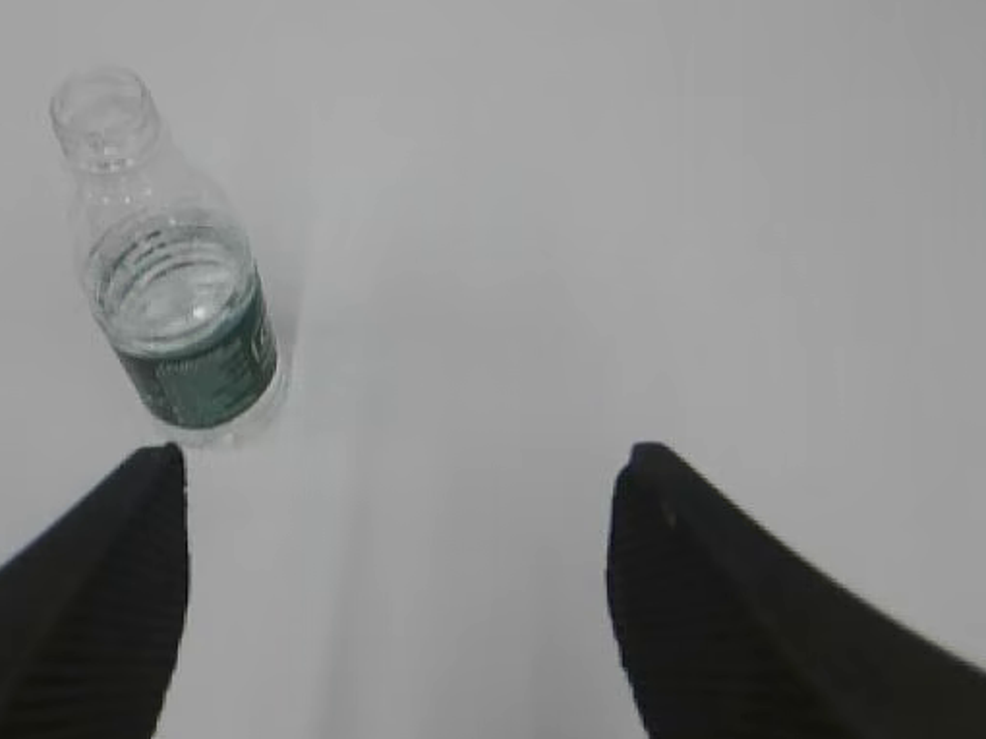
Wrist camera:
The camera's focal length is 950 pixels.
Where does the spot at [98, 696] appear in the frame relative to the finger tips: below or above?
below

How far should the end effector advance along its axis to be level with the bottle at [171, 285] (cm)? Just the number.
19.4

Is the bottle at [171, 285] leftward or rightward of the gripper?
left

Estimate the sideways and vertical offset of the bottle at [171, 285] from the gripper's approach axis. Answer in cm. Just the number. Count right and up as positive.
(-7.2, -6.2)

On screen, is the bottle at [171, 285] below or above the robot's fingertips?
above

